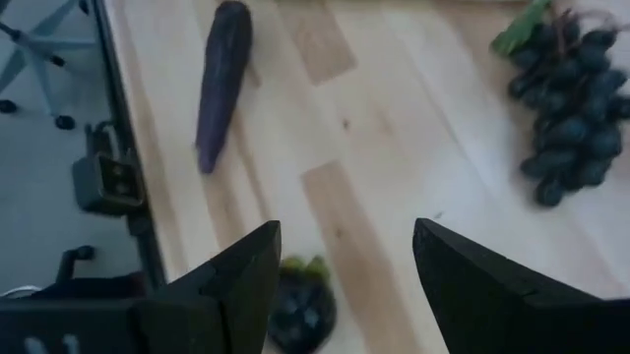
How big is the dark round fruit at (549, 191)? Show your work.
Real size ≈ 2.1 cm
Edges: (543, 205), (556, 177)
Apparent size = √((556 − 543)² + (205 − 177)²) = 31 px
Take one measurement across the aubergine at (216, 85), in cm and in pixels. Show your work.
Real size ≈ 3.3 cm
Edges: (202, 83), (239, 90)
Apparent size = √((239 − 202)² + (90 − 83)²) = 38 px
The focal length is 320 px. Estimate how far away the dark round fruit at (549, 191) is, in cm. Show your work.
Distance from the camera = focal length × real size ÷ apparent size = 320 × 2.1 ÷ 31 = 21.7 cm
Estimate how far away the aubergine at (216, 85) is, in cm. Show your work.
Distance from the camera = focal length × real size ÷ apparent size = 320 × 3.3 ÷ 38 = 27.8 cm
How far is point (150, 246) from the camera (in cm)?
29.2
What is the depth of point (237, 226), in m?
0.280
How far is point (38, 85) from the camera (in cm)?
160.2
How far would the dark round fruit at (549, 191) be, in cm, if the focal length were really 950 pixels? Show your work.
Distance from the camera = focal length × real size ÷ apparent size = 950 × 2.1 ÷ 31 = 64.4 cm
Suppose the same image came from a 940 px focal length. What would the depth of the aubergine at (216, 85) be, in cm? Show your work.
Distance from the camera = focal length × real size ÷ apparent size = 940 × 3.3 ÷ 38 = 81.6 cm
